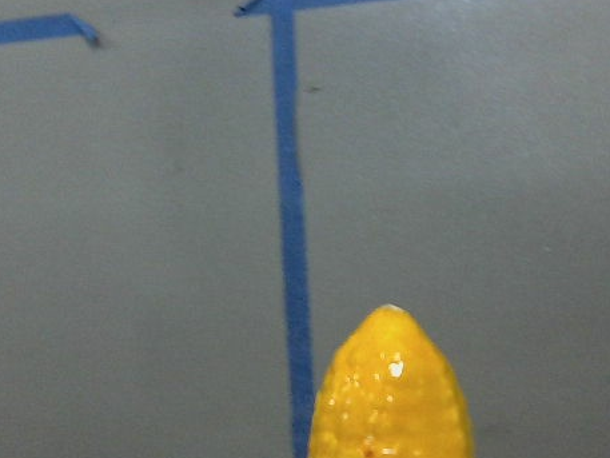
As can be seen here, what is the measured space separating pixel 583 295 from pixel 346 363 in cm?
13.4

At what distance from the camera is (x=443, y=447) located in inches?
4.70

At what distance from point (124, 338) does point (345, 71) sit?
14.0cm

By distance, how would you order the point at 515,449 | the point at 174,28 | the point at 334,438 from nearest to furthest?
the point at 334,438, the point at 515,449, the point at 174,28

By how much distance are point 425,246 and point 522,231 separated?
3.7 cm

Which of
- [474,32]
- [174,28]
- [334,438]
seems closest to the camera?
[334,438]

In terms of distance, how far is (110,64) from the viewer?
0.268 metres

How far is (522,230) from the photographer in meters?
0.232

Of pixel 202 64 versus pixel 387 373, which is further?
pixel 202 64

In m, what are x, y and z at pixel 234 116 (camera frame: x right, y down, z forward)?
(-0.029, -0.046, 0.256)

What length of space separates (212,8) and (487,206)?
139 mm

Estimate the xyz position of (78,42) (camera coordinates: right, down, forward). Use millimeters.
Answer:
(-96, -79, 272)

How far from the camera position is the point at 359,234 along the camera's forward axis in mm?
242

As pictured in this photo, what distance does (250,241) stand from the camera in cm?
24.9

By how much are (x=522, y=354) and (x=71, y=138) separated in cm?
20.3

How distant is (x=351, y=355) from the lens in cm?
13.1

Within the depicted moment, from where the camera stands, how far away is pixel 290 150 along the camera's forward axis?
251mm

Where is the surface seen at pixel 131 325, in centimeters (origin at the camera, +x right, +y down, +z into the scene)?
(-7.1, 3.9, 25.4)

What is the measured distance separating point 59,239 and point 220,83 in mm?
94

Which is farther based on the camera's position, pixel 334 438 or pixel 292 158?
pixel 292 158

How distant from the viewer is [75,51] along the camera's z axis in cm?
27.2

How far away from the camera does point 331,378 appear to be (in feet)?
0.434

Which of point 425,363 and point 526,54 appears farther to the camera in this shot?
point 526,54
